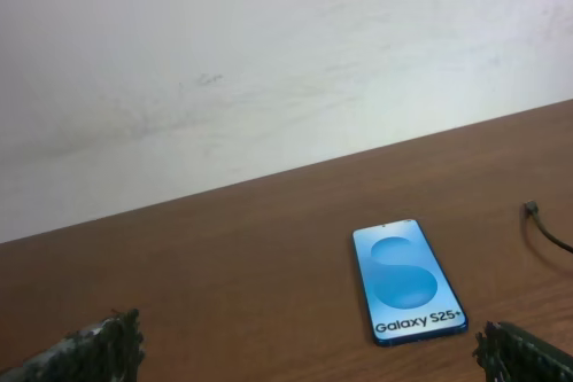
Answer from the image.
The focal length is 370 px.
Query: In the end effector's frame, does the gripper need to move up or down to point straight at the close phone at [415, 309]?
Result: Move the gripper down.
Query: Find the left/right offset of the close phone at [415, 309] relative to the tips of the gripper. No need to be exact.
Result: Maybe 8 cm to the right.
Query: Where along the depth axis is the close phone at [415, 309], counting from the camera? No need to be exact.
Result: Around 31 cm.
